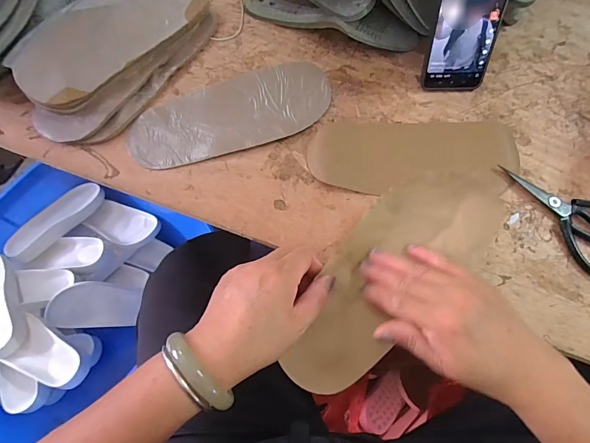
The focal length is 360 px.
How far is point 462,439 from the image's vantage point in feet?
1.580

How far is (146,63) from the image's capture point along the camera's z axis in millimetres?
463

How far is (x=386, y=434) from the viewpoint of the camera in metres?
0.784

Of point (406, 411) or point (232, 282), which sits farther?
point (406, 411)

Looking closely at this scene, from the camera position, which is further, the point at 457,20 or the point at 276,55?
the point at 276,55

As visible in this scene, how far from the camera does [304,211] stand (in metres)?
0.395

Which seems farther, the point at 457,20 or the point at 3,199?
the point at 3,199

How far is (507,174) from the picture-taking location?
39.8cm

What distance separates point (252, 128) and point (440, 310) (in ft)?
0.953

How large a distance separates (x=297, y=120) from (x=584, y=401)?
14.94 inches

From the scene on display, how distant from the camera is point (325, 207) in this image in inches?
15.58

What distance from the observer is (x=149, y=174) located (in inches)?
16.55

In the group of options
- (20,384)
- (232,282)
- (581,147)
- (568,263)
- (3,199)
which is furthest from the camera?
(3,199)

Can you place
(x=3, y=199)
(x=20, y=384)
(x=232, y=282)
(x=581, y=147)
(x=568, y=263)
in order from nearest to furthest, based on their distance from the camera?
(x=232, y=282) → (x=568, y=263) → (x=581, y=147) → (x=20, y=384) → (x=3, y=199)

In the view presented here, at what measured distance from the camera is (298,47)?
1.611ft

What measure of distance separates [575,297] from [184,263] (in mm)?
512

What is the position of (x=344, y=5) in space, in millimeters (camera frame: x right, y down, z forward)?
(61, -267, 446)

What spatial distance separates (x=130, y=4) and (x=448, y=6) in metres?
0.389

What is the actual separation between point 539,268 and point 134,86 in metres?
0.504

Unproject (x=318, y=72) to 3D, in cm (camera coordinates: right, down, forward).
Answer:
(3.1, -19.2, 46.9)

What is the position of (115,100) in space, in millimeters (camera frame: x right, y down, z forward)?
(-210, -143, 445)

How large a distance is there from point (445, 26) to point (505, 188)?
19.5 cm

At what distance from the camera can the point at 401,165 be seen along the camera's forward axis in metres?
0.410
